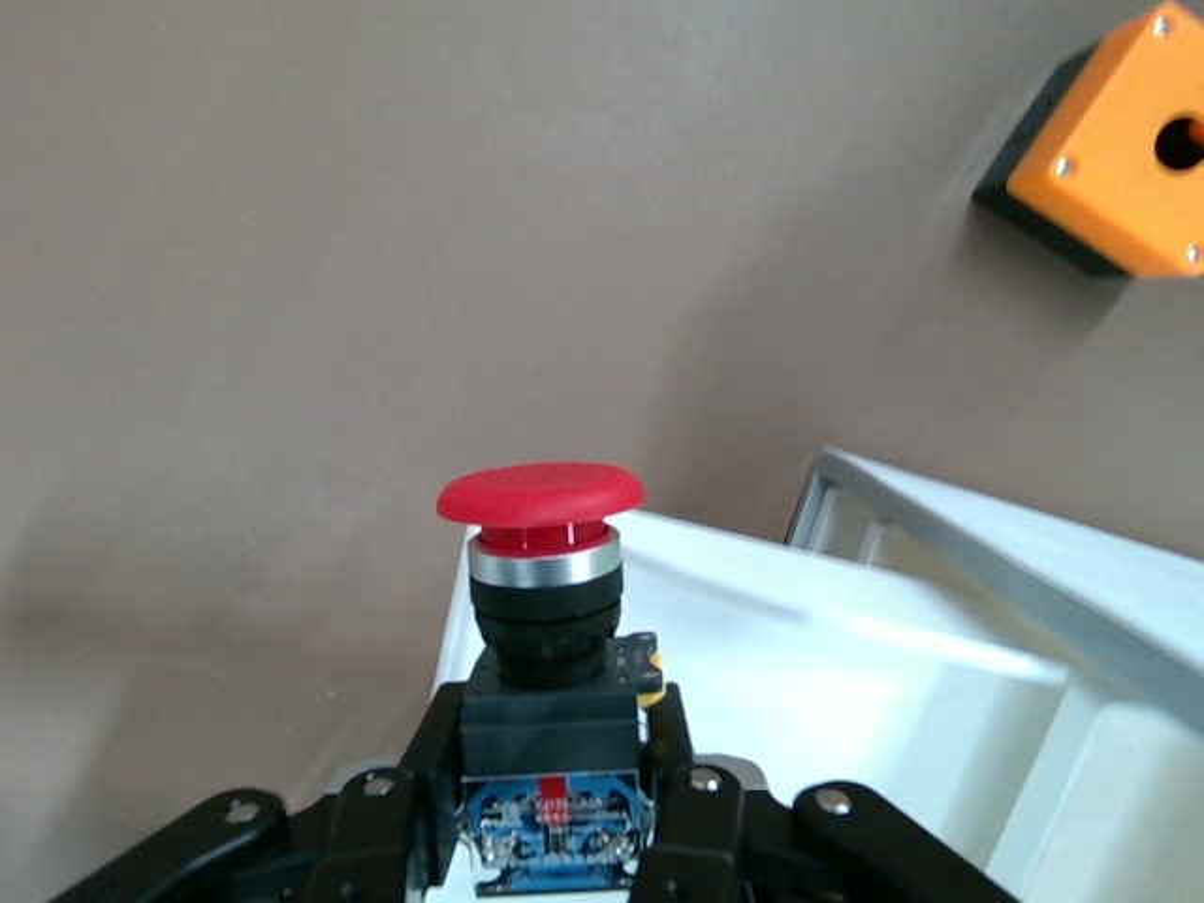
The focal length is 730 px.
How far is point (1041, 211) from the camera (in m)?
0.307
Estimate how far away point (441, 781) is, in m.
0.128
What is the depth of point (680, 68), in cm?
33.5
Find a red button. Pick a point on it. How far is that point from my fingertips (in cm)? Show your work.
Where the fingertips would meet: pixel (558, 719), depth ≈ 16.4 cm
Red button: pixel (540, 497), depth ≈ 12.9 cm
Forward = object depth - fingertip depth = 12.9 - 16.4 = -3.5 cm
Right of the fingertips ≈ -0.1 cm
Down from the fingertips ≈ -5.2 cm
Total distance = √(forward² + right² + down²) = √((-3.5)² + (-0.1)² + (-5.2)²) = 6.3 cm
